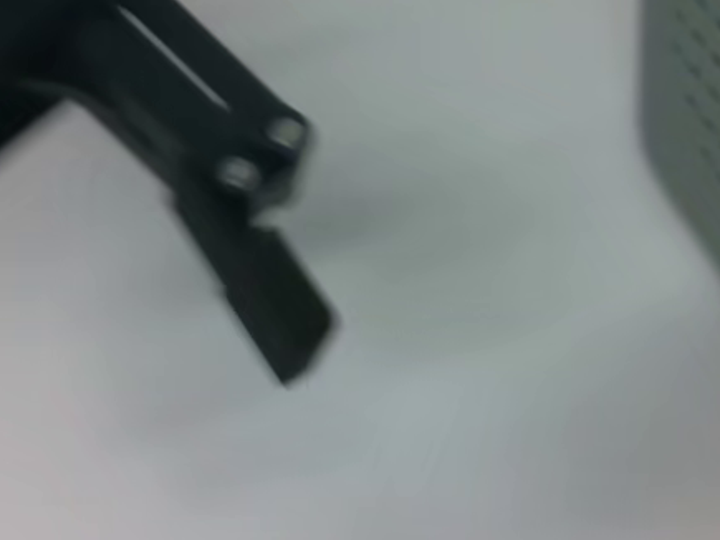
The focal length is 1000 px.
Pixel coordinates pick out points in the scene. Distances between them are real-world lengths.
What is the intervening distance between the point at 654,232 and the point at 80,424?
0.600 ft

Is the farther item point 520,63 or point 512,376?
point 520,63

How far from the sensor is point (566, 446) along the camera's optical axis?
269mm

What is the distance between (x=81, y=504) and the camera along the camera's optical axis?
11.16 inches

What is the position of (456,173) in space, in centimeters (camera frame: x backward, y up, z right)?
(-33.8, 3.3, 3.3)

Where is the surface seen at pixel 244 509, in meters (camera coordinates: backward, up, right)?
(-0.274, -0.065, -0.031)

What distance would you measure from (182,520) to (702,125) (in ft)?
0.582

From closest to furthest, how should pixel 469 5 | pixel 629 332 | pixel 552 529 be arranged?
pixel 552 529 → pixel 629 332 → pixel 469 5

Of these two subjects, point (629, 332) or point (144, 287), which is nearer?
point (629, 332)

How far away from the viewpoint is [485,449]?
0.894 feet

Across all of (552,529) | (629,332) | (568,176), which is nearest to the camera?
(552,529)

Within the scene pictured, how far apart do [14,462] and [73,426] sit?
0.063 feet

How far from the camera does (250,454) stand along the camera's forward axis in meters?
0.284

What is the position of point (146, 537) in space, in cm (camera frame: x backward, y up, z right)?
(-27.4, -7.2, -5.8)

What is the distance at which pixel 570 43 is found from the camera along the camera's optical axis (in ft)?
1.213

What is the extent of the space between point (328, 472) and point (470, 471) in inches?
1.54

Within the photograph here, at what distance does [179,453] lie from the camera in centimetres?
28.8

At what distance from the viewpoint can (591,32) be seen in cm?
37.2

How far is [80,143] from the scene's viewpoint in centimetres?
37.9

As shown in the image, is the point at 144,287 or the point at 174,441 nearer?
the point at 174,441

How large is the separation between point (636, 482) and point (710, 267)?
0.243 ft

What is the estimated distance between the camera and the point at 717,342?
281 millimetres
